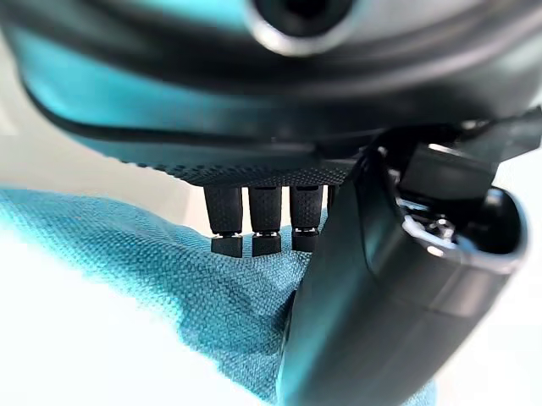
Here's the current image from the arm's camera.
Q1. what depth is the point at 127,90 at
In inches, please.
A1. ~2.0 in

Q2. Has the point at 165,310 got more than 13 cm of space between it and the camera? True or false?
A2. false

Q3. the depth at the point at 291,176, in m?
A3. ~0.088 m

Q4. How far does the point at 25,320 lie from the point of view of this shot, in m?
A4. ~0.099 m

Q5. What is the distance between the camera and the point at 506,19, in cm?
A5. ~3.7 cm

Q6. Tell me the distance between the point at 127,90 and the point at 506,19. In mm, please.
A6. ~65 mm

